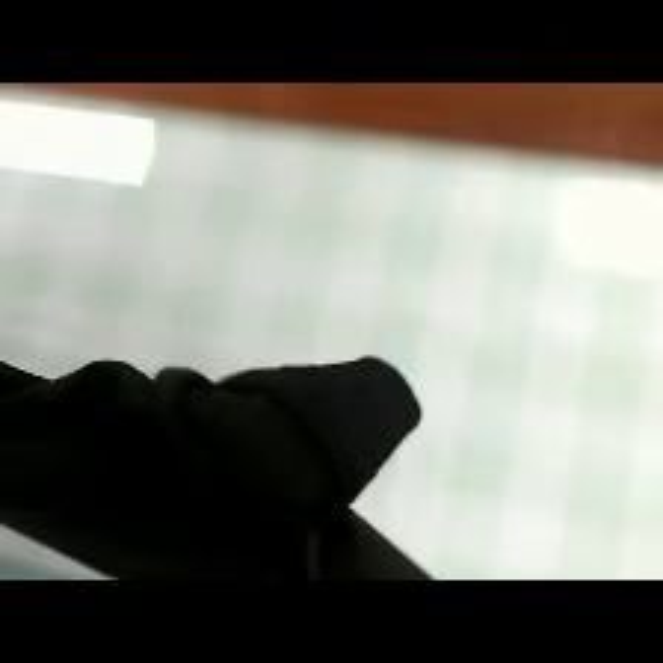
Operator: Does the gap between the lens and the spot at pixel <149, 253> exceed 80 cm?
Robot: no
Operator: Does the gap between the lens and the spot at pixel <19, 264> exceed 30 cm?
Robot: yes
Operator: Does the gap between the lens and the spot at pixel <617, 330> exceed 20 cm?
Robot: yes
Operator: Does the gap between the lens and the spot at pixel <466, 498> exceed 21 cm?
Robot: yes
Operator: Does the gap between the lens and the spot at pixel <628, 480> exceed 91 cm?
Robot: no
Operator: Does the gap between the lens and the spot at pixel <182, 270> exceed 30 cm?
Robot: yes
